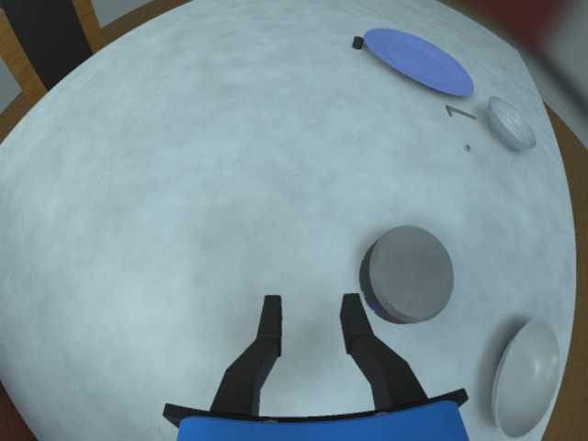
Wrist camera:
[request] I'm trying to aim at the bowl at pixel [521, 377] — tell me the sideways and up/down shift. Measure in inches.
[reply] 10.3 right and 5.7 down
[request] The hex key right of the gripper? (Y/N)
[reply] Y.
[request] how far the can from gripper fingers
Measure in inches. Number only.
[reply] 3.9
